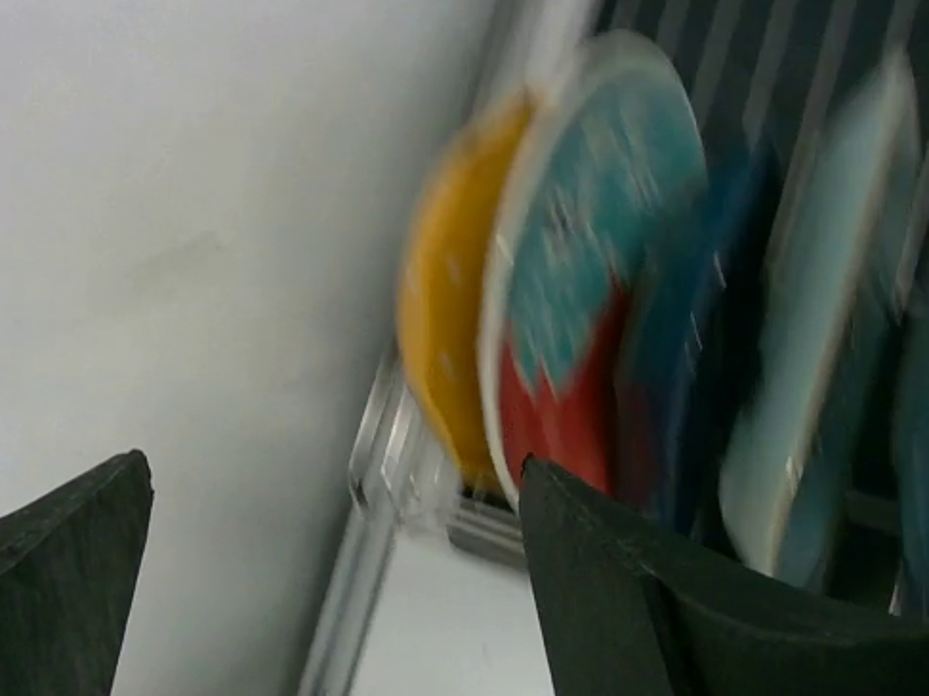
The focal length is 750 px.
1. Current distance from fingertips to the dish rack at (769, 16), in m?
0.43
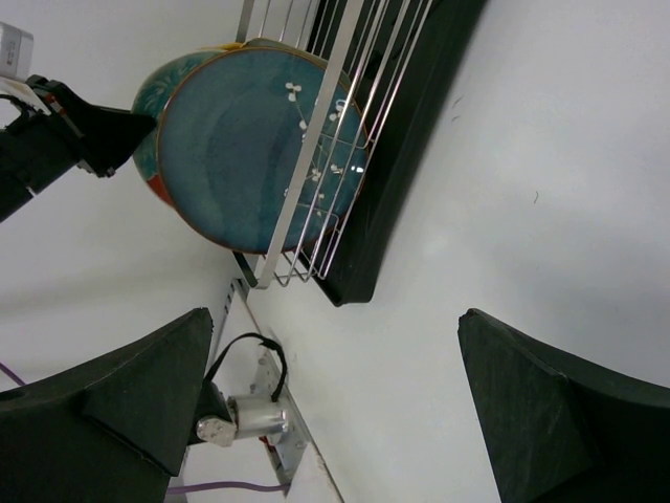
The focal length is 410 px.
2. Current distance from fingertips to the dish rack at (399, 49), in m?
0.35
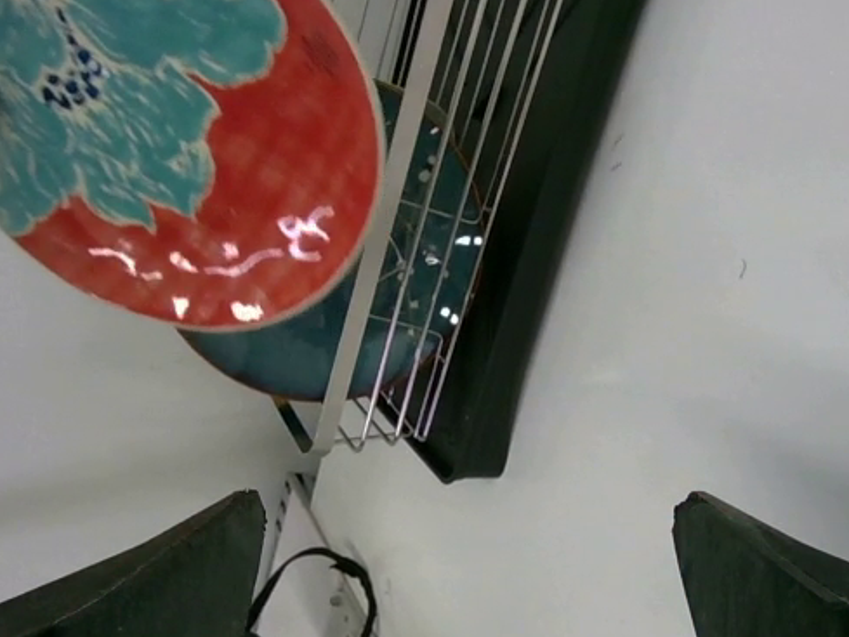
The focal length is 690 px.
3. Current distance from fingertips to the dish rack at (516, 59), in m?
0.39
